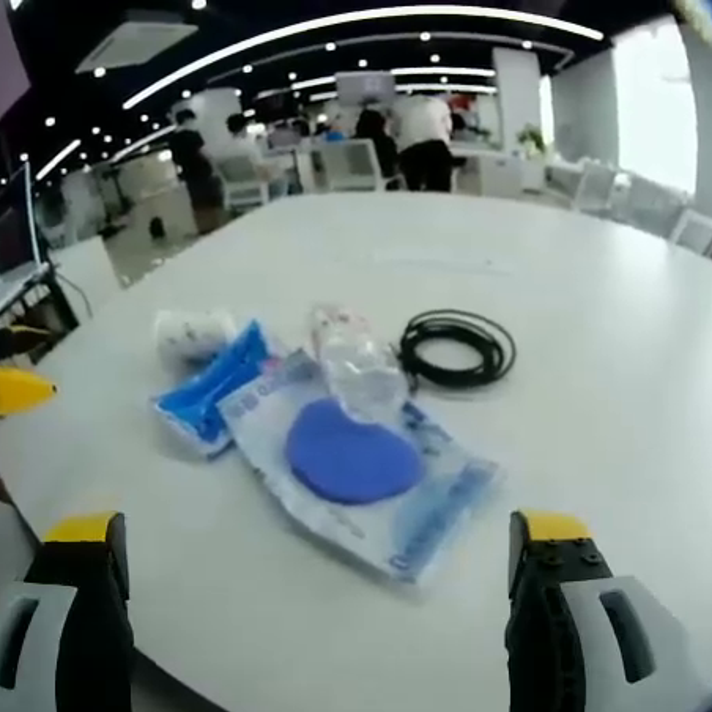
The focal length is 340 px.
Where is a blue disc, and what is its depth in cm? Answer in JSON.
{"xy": [355, 463], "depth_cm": 22.9}
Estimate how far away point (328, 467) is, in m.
0.230
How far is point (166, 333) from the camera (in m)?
0.326
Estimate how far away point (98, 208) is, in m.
3.936
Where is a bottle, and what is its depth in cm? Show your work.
Pixel: (361, 369)
Edges: (325, 379), (391, 350)
Apparent span = sqrt((391 - 325)^2 + (379 - 350)^2) = 72 px
Real span ≈ 5.7 cm
Depth = focal length * real span / apparent span = 340 * 5.7 / 72 = 26.9 cm
